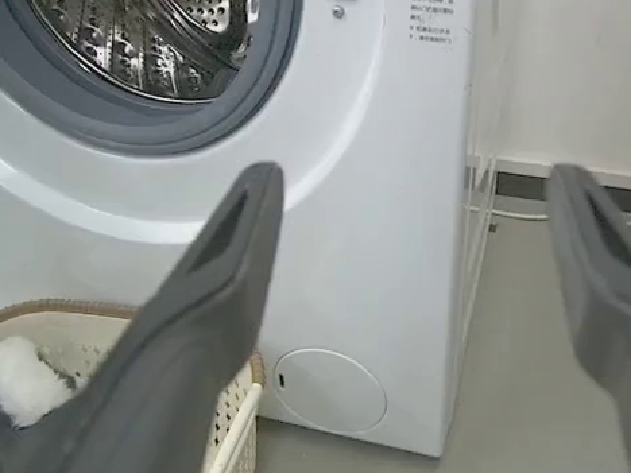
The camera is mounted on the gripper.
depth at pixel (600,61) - 89.4 cm
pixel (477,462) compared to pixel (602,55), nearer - Pixel (477,462)
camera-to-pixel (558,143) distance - 98.9 cm
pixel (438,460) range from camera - 69.8 cm
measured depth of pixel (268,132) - 53.6 cm
